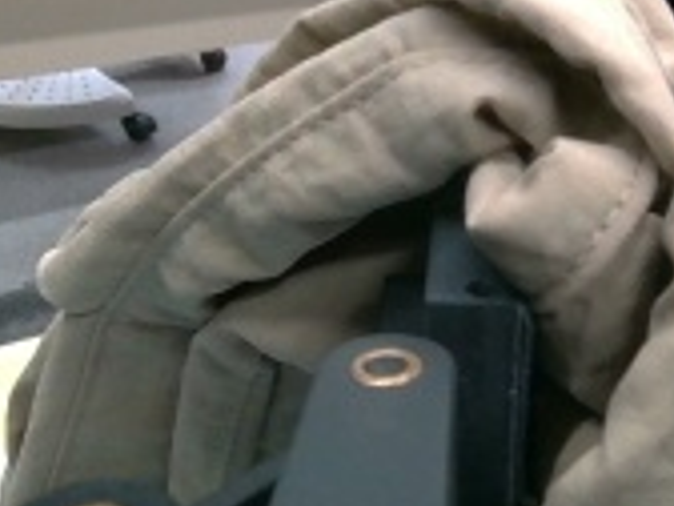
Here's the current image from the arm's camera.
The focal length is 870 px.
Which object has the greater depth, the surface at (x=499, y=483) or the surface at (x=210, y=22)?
The surface at (x=210, y=22)
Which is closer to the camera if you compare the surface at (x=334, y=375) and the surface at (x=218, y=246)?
The surface at (x=334, y=375)
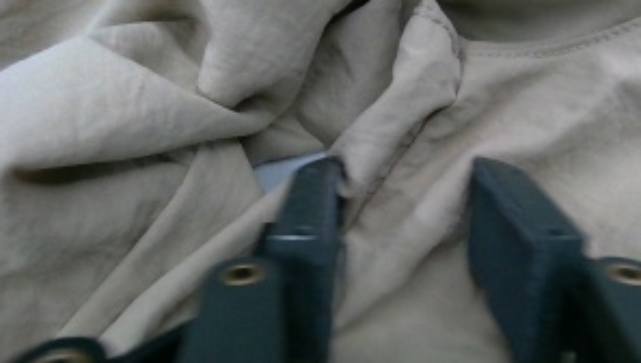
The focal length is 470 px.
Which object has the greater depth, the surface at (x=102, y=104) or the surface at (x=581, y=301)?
The surface at (x=102, y=104)
